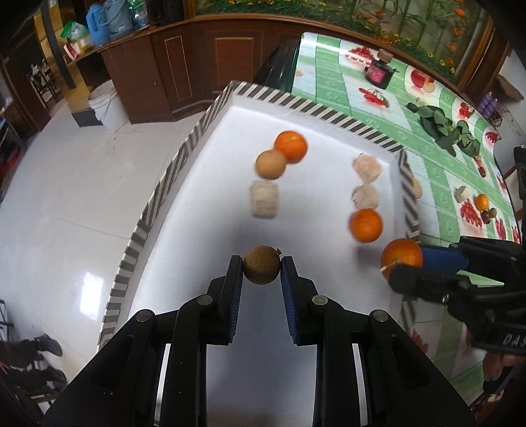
From where the picture was taken, the white bucket is about 102.4 cm away.
Edge to edge, the tan round fruit seen at column 270, row 164 spans 2.9 cm.
In terms of distance to the camera, between the dark box and the tan round fruit seen at column 270, row 164 the larger belongs to the dark box.
The estimated distance from the wooden counter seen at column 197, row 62 to the small brown round fruit seen at column 262, row 270 is 138.5 cm.
Between the wooden counter and the small brown round fruit seen at column 262, row 270, the lens is nearest to the small brown round fruit.
